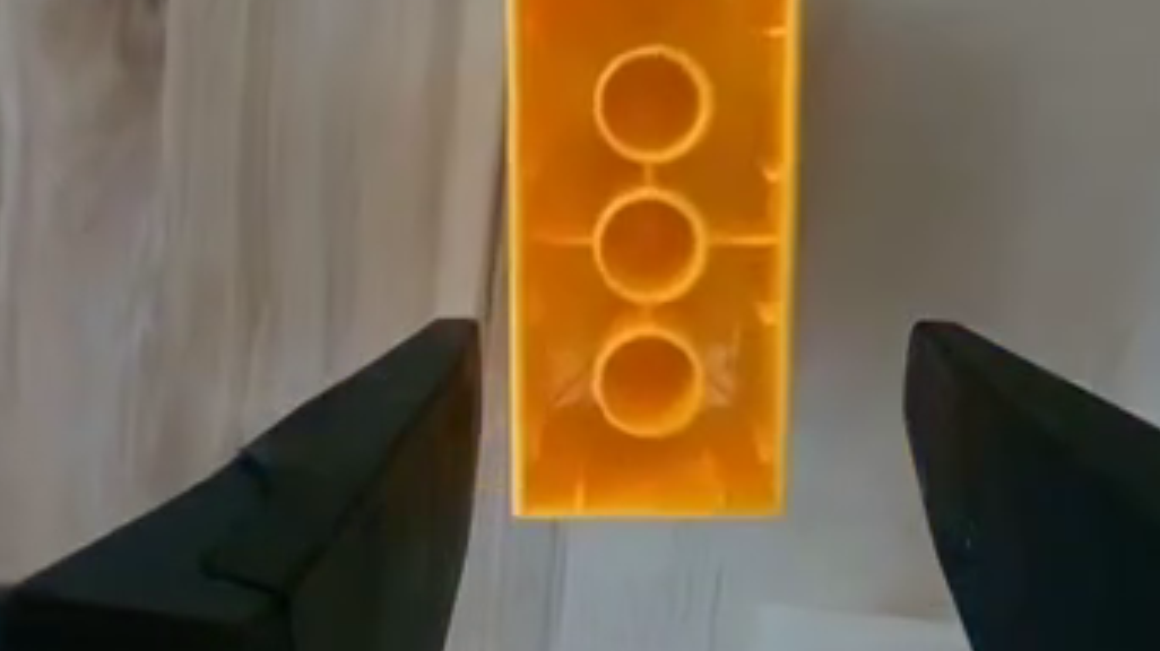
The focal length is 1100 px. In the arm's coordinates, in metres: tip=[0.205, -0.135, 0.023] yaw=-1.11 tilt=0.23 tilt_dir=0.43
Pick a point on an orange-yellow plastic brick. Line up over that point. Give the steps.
Orange-yellow plastic brick: at (652, 232)
Spot straight below the gripper: (702, 344)
Offset right in the image: about -0.006 m
Offset up in the image: about 0.013 m
Image right, in the arm's axes = (cos(yaw), sin(yaw)) = (cos(-1.11), sin(-1.11)) = (0.445, -0.896)
Image up, in the arm's axes = (-sin(yaw), cos(yaw)) = (0.896, 0.445)
Move = offset right * image right + offset up * image up = -0.006 * (0.445, -0.896) + 0.013 * (0.896, 0.445) = (0.009, 0.011) m
Goal = tip + move = (0.205, -0.135) + (0.009, 0.011) = (0.214, -0.124) m
Length of the move = sqrt(0.009^2 + 0.011^2) = 0.014 m
Lined up to begin with (within 0.02 m)? 0.014 < 0.02, so yes
